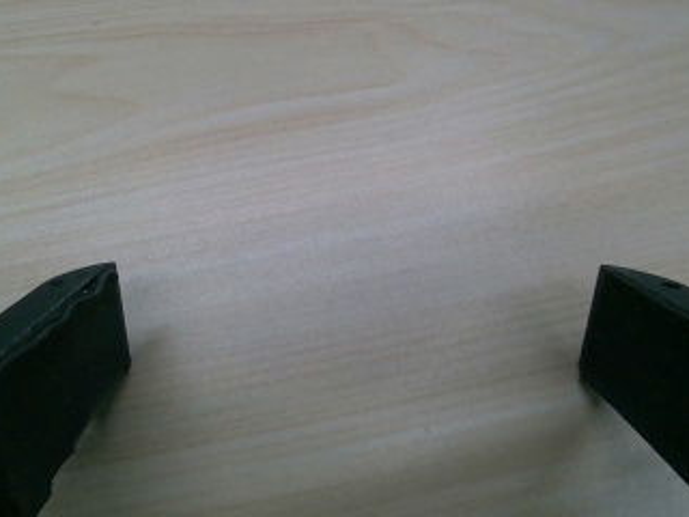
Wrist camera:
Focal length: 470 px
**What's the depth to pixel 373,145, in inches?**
That's 5.0 in.

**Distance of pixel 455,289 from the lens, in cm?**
11.0 cm, roughly.

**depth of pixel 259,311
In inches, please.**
It's about 4.1 in away.

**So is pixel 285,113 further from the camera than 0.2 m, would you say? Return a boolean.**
false

